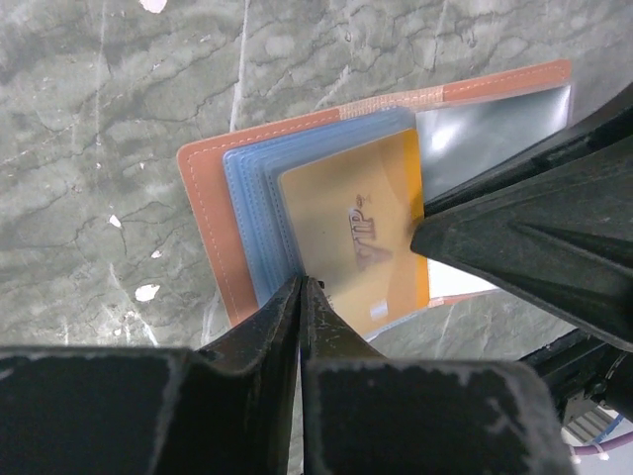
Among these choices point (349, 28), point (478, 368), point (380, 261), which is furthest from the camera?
point (380, 261)

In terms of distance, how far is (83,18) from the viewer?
4.21 inches

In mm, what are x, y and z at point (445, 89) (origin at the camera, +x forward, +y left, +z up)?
(157, -53, 61)

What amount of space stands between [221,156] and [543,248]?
0.113 metres

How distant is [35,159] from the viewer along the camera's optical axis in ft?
0.374

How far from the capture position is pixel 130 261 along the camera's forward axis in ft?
0.443

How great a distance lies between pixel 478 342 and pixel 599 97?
0.146 m

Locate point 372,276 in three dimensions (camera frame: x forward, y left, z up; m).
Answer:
(0.163, -0.024, -0.015)

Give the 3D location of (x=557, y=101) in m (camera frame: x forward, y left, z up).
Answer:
(0.179, -0.113, 0.065)

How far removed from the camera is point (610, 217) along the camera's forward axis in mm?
115

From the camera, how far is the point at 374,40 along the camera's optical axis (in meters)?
0.140

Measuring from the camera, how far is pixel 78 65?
11.0 cm

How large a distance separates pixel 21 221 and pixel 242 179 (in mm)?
69

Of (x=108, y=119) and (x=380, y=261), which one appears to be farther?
(x=380, y=261)

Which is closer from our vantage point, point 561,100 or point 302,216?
point 302,216

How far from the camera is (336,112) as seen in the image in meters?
0.144

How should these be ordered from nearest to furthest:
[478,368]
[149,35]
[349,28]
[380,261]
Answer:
1. [478,368]
2. [149,35]
3. [349,28]
4. [380,261]

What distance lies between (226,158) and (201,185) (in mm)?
13

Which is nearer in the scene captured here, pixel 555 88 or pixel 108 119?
pixel 108 119

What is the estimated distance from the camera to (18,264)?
12.2 cm

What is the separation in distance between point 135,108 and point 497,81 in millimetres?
145

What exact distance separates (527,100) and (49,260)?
0.199m

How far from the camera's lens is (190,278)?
146 mm
